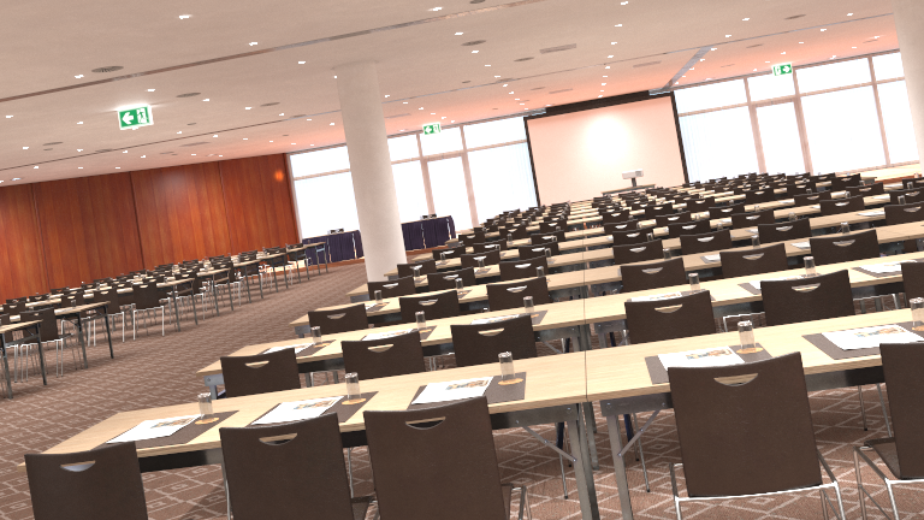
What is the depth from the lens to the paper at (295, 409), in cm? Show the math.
Opposite edges: (250, 424), (341, 398)
Actual size parallel to the image plane: about 40.0 cm
Size in the image = sqrt((341 - 250)^2 + (424 - 398)^2) = 95 px
Focal length: about 1070 px
Distance = focal length * actual size / size in the image = 1070 * 40.0 / 95 = 450.5 cm
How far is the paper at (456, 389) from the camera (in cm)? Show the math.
Opposite edges: (411, 403), (492, 377)
Actual size parallel to the image plane: about 34.8 cm
Size in the image = sqrt((492 - 411)^2 + (403 - 377)^2) = 85 px
Distance = focal length * actual size / size in the image = 1070 * 34.8 / 85 = 438.1 cm
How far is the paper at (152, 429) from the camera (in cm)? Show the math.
Opposite edges: (105, 442), (198, 416)
Actual size parallel to the image plane: about 41.4 cm
Size in the image = sqrt((198 - 105)^2 + (442 - 416)^2) = 97 px
Distance = focal length * actual size / size in the image = 1070 * 41.4 / 97 = 456.7 cm
